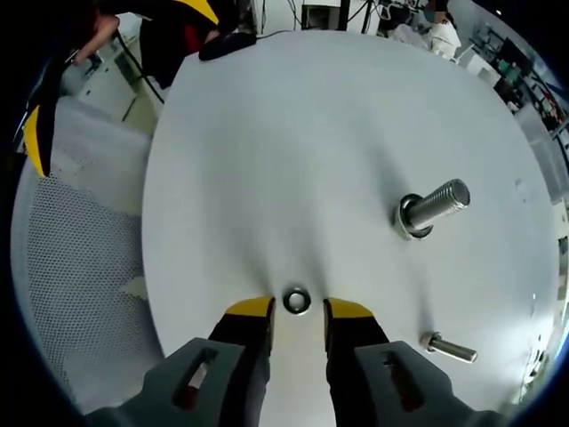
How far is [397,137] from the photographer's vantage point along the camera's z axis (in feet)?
0.519

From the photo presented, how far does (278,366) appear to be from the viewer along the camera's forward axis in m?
0.106

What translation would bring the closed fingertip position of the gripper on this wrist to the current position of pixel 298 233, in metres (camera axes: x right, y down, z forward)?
(0.001, -0.051, 0.009)

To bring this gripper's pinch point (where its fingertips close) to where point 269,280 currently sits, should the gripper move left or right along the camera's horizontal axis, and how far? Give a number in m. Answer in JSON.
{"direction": "left", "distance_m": 0.019}

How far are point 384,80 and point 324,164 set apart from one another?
0.187 m

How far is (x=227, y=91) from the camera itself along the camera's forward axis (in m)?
0.185

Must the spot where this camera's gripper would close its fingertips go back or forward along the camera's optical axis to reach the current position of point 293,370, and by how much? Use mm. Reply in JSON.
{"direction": "back", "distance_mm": 20}

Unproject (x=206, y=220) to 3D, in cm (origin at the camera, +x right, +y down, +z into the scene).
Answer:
(-6.6, 0.2, 13.9)

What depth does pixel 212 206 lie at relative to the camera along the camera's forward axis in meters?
0.142

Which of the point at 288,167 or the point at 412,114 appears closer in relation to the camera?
the point at 288,167

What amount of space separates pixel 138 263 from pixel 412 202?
24.3 cm

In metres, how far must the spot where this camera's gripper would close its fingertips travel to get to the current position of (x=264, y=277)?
0.030

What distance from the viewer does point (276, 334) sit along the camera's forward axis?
11.4 centimetres

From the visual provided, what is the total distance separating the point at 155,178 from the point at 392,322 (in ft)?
0.818

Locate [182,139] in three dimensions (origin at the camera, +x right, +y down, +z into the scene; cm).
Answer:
(-11.5, -8.4, 16.5)

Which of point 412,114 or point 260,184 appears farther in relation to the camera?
point 412,114

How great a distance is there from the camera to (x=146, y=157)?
0.171m

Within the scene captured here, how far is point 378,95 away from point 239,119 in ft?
0.546

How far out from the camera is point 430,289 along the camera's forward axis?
0.117 meters

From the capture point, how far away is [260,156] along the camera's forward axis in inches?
6.04

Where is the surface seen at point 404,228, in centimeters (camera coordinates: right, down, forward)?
(8.1, 0.7, 11.7)

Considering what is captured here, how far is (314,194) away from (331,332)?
9.8 cm

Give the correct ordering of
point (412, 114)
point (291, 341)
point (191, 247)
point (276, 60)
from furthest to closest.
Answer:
1. point (276, 60)
2. point (412, 114)
3. point (191, 247)
4. point (291, 341)

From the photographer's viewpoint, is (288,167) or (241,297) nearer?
(241,297)

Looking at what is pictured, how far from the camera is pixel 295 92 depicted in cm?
17.8

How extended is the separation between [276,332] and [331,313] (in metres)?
0.053

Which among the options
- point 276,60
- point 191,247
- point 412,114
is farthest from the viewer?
point 276,60
